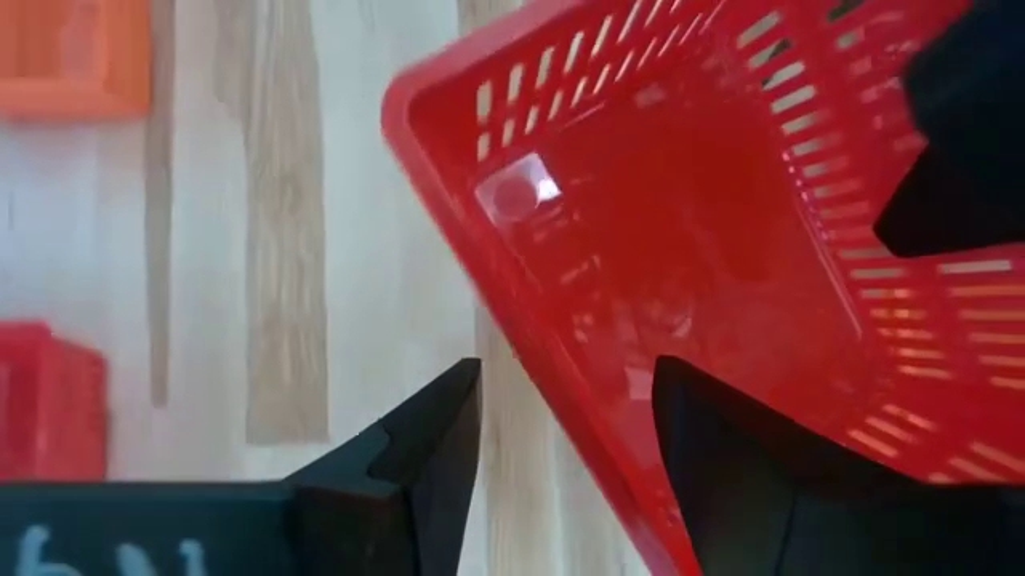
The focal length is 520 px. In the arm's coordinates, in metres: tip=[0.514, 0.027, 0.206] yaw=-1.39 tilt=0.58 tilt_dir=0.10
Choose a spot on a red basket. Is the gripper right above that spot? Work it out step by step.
Red basket: pixel (52, 370)
Going straight down, the gripper lands at: (520, 395)
Offset right in the picture ≈ -0.231 m
Offset up in the picture ≈ 0.010 m
Picture right, in the arm's axes = (cos(yaw), sin(yaw)) = (cos(-1.39), sin(-1.39)) = (0.180, -0.984)
Picture up, in the arm's axes = (-sin(yaw), cos(yaw)) = (0.984, 0.180)
Move = offset right × picture right + offset up × picture up = -0.231 × (0.180, -0.984) + 0.010 × (0.984, 0.180) = (-0.032, 0.229) m
Goal = tip + move = (0.514, 0.027) + (-0.032, 0.229) = (0.482, 0.256) m
Length of the move = √((-0.032)² + 0.229²) = 0.231 m
Lined up (within 0.02 m)? 0.231 ≥ 0.02, so no
